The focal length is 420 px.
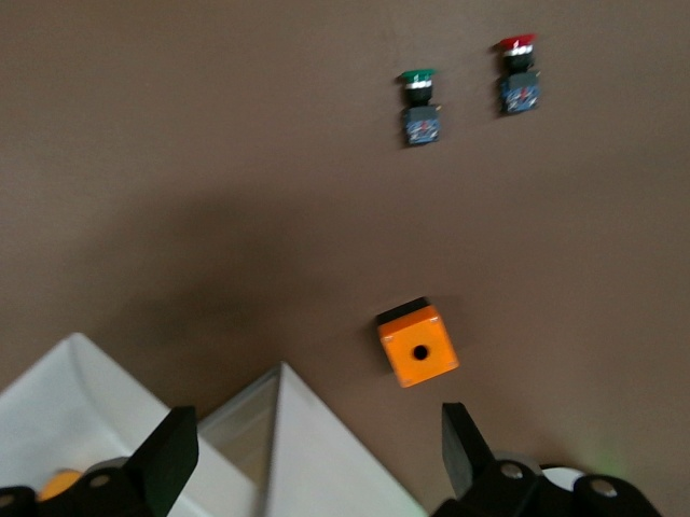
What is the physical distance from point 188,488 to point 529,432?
0.522 metres

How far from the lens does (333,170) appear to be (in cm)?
50.1

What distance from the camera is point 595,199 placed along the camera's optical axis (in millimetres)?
529

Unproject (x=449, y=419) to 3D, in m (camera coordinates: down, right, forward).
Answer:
(0.054, 0.034, 0.140)

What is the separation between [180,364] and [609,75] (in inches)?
25.54

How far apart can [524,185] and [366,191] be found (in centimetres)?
19.9

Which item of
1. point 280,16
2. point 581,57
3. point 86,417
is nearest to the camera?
point 86,417

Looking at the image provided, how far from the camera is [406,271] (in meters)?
0.545

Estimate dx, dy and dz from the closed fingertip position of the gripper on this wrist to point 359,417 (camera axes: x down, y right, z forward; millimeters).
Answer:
(170, 28, 443)

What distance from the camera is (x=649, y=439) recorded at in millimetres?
652

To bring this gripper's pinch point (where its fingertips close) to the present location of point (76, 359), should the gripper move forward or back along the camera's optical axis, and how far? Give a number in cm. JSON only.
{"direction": "forward", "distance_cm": 15.1}

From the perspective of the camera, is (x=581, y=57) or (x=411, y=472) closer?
(x=581, y=57)

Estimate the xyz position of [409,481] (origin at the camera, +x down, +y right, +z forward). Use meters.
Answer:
(0.348, 0.097, 0.650)

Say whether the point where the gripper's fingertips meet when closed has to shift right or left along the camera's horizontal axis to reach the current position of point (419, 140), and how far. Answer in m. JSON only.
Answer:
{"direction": "right", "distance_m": 0.093}

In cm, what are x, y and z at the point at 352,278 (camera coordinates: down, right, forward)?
(2.4, 0.6, 54.3)

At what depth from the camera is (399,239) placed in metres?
0.531

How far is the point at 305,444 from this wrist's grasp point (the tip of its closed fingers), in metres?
0.332

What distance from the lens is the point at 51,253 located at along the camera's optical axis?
0.510m

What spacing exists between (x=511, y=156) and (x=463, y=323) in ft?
0.744

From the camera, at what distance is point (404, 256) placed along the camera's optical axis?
21.19 inches

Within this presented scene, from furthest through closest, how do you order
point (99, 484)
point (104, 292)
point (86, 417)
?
point (104, 292) > point (86, 417) > point (99, 484)

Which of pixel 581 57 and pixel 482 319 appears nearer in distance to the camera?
pixel 581 57

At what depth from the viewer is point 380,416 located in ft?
1.998

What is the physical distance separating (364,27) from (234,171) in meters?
0.219

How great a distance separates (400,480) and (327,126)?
1.764 feet

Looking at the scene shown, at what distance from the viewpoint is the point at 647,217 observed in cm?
54.0
